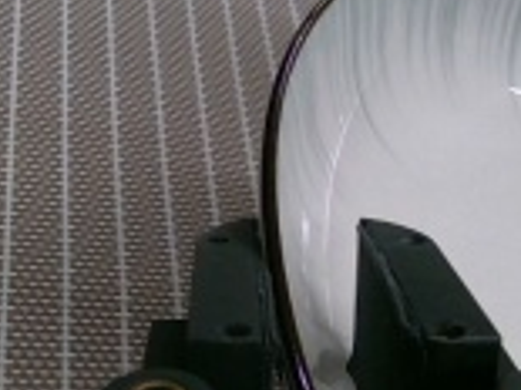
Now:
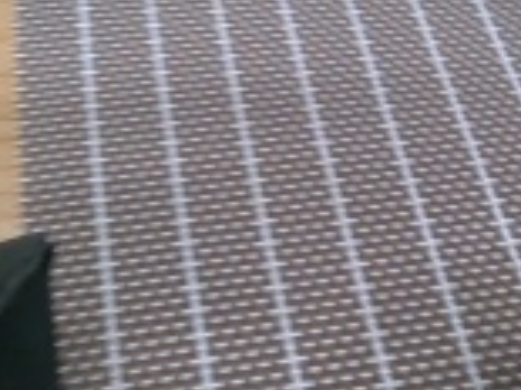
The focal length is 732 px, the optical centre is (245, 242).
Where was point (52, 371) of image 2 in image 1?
on the gripper
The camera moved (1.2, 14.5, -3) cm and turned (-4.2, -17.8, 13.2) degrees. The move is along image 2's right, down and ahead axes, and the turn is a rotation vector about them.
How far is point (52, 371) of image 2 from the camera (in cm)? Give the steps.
Same point in image 1: it moves with the camera, so can't triangulate
Depth ≈ 9.8 cm
